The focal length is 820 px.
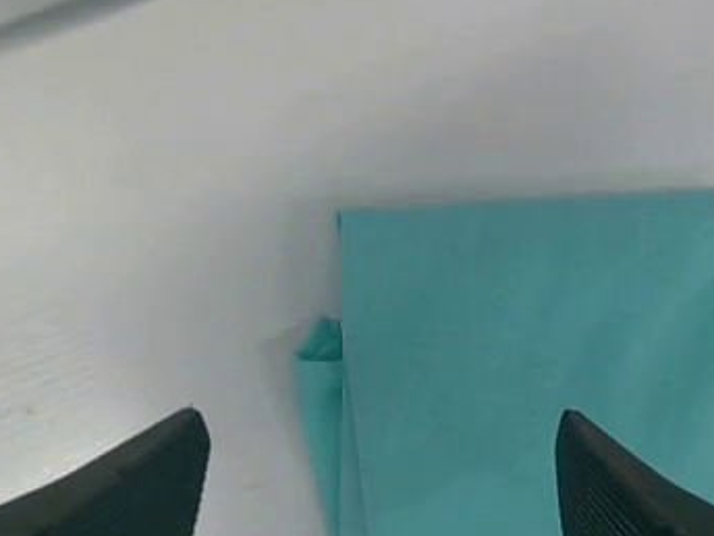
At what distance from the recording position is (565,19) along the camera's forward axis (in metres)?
0.414

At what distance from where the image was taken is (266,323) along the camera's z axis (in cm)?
36.6

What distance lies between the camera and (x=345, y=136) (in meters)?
0.385

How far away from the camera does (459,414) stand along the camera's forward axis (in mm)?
345

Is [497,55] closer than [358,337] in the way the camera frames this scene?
No

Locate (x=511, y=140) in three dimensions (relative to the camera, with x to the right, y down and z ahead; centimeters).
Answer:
(7.6, -6.2, 39.9)

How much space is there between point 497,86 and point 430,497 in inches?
7.85

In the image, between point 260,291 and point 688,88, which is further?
point 688,88

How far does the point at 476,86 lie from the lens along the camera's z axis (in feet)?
1.312

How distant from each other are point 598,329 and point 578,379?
2.5cm

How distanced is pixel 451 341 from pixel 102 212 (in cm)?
16.0

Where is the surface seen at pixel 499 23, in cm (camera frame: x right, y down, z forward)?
(7.0, -12.0, 40.7)

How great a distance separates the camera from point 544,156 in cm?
40.1

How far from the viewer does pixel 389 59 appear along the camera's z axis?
39.4cm

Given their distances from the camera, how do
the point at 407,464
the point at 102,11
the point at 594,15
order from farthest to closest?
the point at 594,15, the point at 102,11, the point at 407,464

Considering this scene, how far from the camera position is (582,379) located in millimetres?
355

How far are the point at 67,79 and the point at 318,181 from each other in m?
0.116

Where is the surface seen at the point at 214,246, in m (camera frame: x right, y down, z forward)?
(-0.062, -0.009, 0.367)

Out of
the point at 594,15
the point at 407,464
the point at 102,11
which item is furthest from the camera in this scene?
the point at 594,15

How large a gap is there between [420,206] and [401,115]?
1.74 inches

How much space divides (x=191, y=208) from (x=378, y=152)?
0.089 meters

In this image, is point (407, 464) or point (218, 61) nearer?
point (407, 464)

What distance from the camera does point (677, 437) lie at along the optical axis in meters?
0.357
